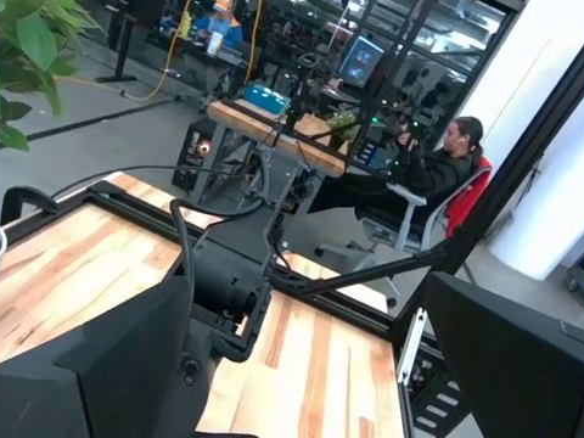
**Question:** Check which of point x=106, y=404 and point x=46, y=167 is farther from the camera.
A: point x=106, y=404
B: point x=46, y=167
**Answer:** B

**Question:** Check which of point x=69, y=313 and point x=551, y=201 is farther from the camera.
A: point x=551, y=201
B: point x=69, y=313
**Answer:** A

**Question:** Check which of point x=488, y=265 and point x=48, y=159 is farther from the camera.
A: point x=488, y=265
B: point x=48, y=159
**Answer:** A

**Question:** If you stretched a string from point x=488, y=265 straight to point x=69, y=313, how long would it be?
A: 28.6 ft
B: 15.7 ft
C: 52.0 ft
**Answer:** B

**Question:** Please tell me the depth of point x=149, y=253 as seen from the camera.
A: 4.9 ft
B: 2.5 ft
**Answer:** B

